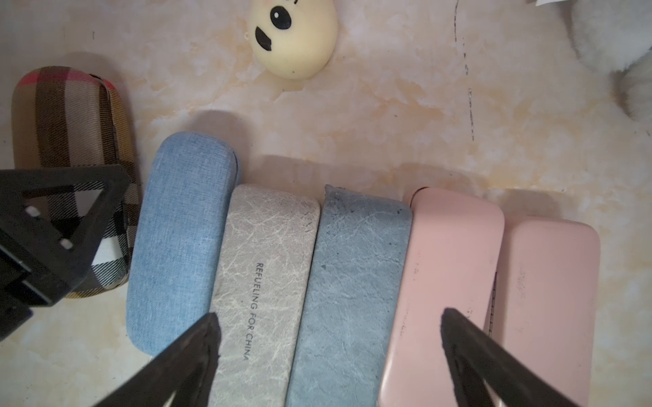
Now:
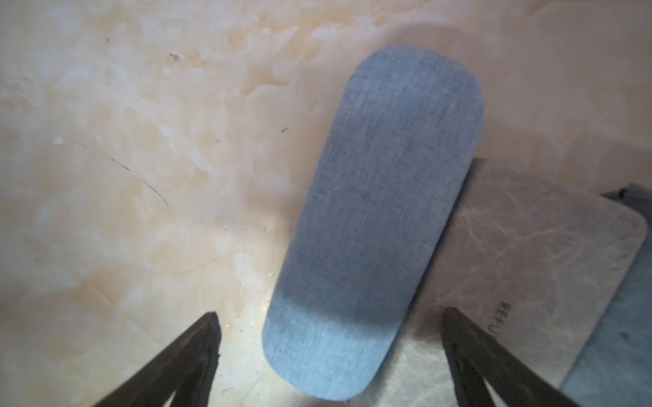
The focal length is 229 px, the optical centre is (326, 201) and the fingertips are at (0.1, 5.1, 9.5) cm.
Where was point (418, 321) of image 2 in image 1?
[216, 286]
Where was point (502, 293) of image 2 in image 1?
[257, 257]
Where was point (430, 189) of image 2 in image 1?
[201, 206]
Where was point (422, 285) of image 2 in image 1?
[217, 264]
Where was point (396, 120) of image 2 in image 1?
[177, 172]
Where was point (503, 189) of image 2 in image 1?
[244, 199]
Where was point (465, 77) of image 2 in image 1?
[213, 144]
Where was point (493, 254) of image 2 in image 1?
[247, 236]
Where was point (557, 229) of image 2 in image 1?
[275, 216]
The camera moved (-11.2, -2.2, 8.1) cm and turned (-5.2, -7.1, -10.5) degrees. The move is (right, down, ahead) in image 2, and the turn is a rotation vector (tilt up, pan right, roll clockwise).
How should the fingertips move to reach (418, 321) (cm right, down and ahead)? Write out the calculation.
Match in image 1: (216, 286)
Lens distortion: small
With the camera's turn undone = (216, 286) rotated by (5.2, 7.1, 10.5) degrees = (241, 242)
Disparity in x = 241 - 418 = -177 px
Pixels from centre = 241 - 326 = -85 px
Depth = (focal length * move right - pixels from centre * move ahead) / disparity = (229 * (-11.2) - (-85) * 8.1) / (-177) = (-2564.8 - (-688.5)) / (-177) = -1876.3 / (-177) = 10.6 cm
Right of the camera: about 4.3 cm
Down from the camera: about 5.2 cm
From the fingertips = (right, down, depth) - fingertips = (4.3, 5.2, 10.6) - (0.1, 5.1, 9.5) = (4.2, 0.1, 1.1) cm
If I closed now, would that point be between the fingertips? maybe
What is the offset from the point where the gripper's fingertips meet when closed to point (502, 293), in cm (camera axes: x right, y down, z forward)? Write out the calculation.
Match in image 1: (257, 257)
Lens distortion: small
With the camera's turn undone = (257, 257) rotated by (5.2, 7.1, 10.5) degrees = (281, 224)
Disparity in x = 281 - 502 = -221 px
Pixels from centre = 281 - 326 = -45 px
Depth = (focal length * move right - pixels from centre * move ahead) / disparity = (229 * (-11.2) - (-45) * 8.1) / (-221) = (-2564.8 - (-364.5)) / (-221) = -2200.3 / (-221) = 10.0 cm
Right of the camera: about 7.7 cm
Down from the camera: about 3.7 cm
From the fingertips = (right, down, depth) - fingertips = (7.7, 3.7, 10.0) - (0.1, 5.1, 9.5) = (7.6, -1.4, 0.5) cm
If I closed now, would that point be between the fingertips? no
